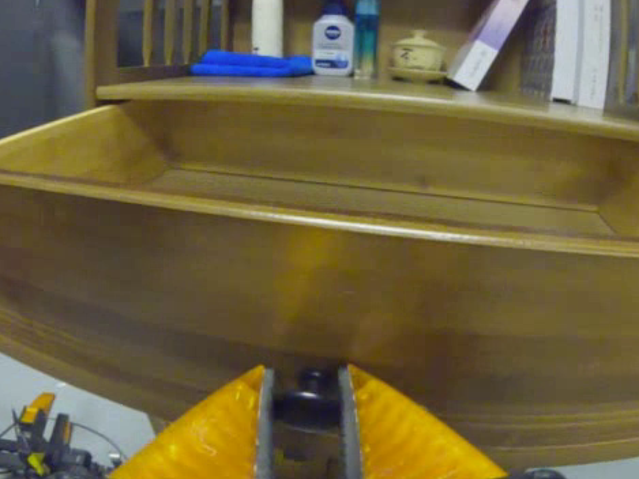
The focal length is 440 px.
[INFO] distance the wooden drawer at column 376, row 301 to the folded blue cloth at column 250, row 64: 19 in
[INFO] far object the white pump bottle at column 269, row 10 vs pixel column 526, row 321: the white pump bottle at column 269, row 10
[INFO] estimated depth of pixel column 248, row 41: 25 in
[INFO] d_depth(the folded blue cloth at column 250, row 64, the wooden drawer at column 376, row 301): 15 in
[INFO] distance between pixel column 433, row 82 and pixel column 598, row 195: 11 in
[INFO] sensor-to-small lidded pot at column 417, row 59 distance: 21 in
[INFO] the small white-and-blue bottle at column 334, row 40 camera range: 22 in
